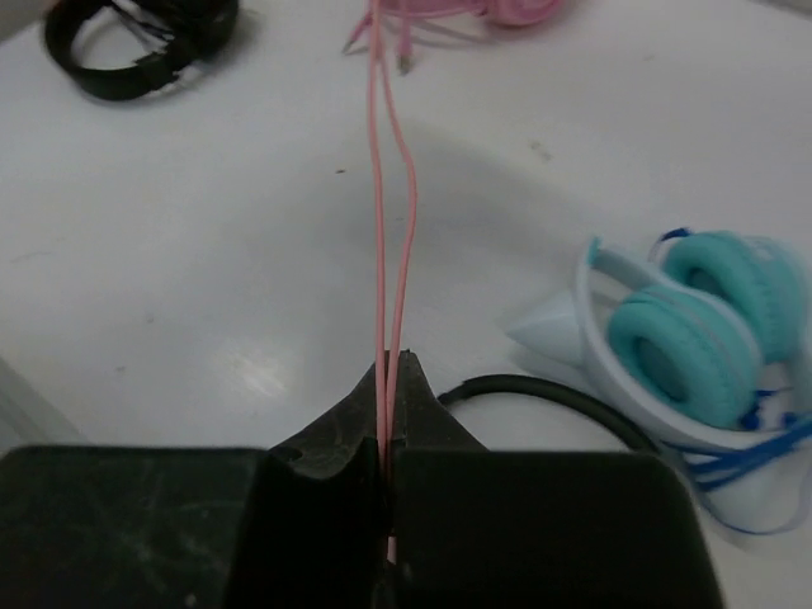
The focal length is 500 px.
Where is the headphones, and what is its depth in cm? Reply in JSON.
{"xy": [190, 28], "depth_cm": 45.1}
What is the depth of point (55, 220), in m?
0.41
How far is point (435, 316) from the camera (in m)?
0.35
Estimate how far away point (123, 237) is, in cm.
39.7
